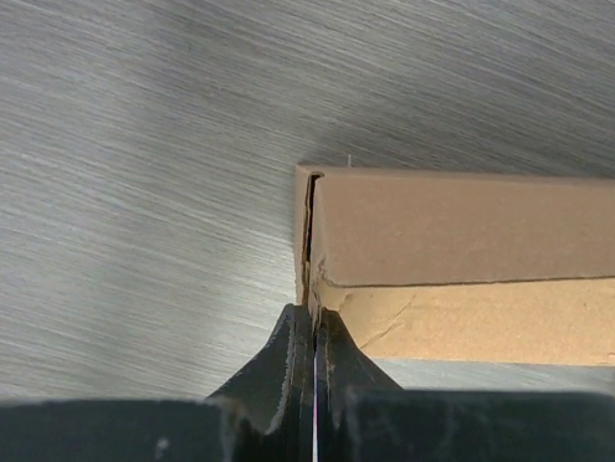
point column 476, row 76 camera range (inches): 13
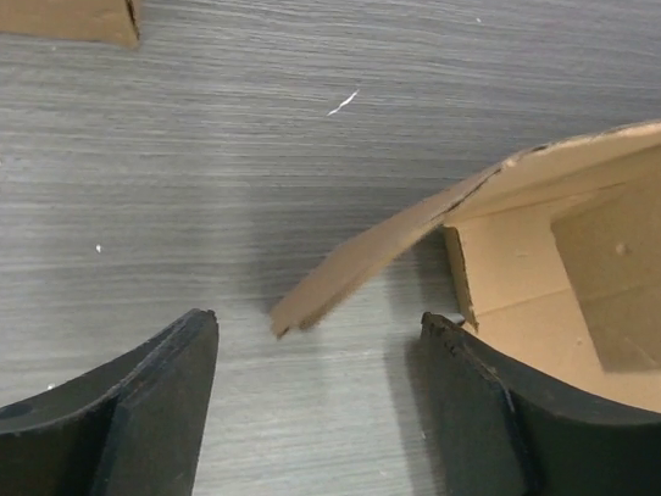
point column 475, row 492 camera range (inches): 4
